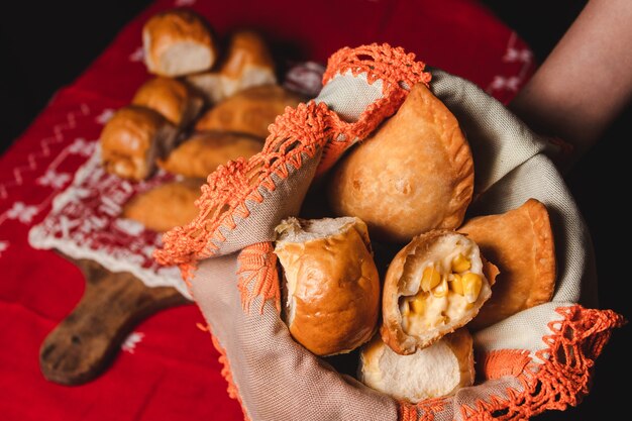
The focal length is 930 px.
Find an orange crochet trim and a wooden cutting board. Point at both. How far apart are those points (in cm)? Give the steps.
Orange crochet trim: pixel (290, 151), depth ≈ 61.5 cm
Wooden cutting board: pixel (100, 323), depth ≈ 81.4 cm
Gap across the image ≈ 21.9 cm
Depth gap = 81.4 - 61.5 = 19.9 cm
Straight-line distance = √(gap across the image² + depth gap²) = √(21.9² + 19.9²) = 29.6 cm
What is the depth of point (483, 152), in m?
0.67
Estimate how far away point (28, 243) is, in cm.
89.6
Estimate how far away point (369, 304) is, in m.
0.60
